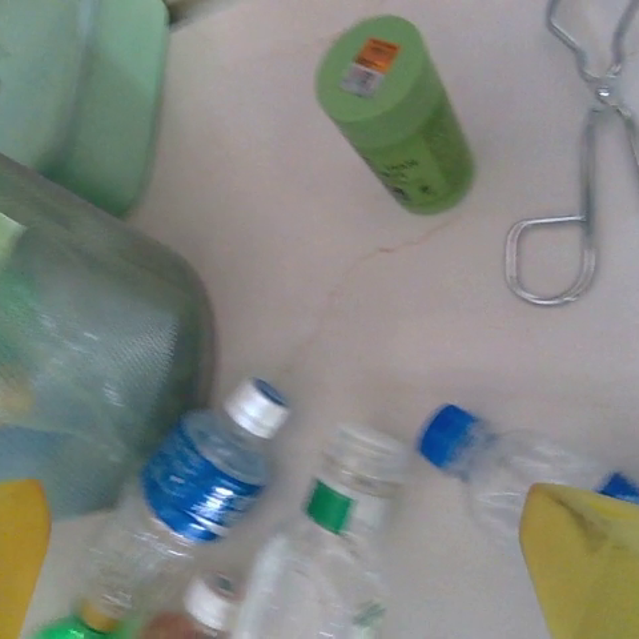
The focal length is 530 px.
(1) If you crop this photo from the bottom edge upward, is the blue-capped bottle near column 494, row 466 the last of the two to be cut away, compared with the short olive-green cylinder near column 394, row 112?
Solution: no
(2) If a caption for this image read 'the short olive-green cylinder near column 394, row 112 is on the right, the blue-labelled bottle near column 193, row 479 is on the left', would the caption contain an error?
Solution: no
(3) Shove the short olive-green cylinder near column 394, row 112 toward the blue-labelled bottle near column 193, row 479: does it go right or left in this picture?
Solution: left
